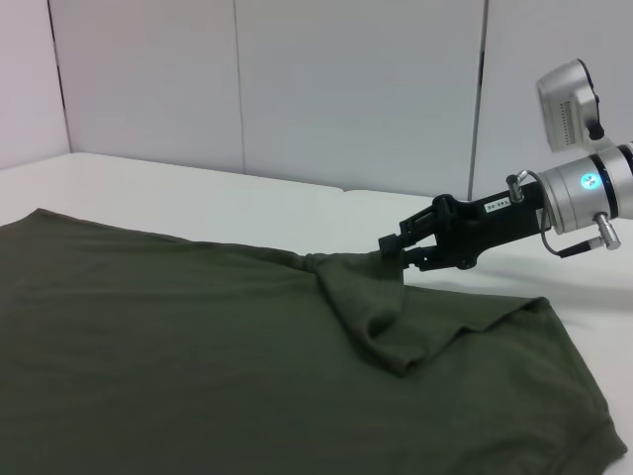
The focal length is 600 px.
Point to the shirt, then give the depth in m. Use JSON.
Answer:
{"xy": [198, 346], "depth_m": 0.487}

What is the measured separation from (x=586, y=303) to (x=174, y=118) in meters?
0.743

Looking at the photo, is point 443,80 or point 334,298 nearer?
point 334,298

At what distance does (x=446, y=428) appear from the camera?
0.388 m

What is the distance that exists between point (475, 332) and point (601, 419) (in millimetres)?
128

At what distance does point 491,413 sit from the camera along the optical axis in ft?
1.320

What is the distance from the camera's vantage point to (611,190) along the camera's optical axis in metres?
0.501

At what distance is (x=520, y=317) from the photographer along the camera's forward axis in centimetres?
52.3

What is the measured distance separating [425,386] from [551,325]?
14.3cm

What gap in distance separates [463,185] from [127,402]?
0.598 metres

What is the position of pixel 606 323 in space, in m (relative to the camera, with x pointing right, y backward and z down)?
(0.258, -0.528, 0.071)

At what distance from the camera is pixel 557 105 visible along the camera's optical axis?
0.529 metres

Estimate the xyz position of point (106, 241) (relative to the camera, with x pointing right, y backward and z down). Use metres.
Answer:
(-0.240, -0.717, 0.000)

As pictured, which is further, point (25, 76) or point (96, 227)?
point (25, 76)

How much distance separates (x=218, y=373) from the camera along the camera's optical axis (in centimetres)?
45.1

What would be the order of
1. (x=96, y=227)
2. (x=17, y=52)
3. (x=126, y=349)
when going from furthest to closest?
(x=17, y=52) > (x=96, y=227) > (x=126, y=349)

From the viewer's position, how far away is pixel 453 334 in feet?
1.636

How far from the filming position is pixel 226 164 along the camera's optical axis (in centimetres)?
104.1
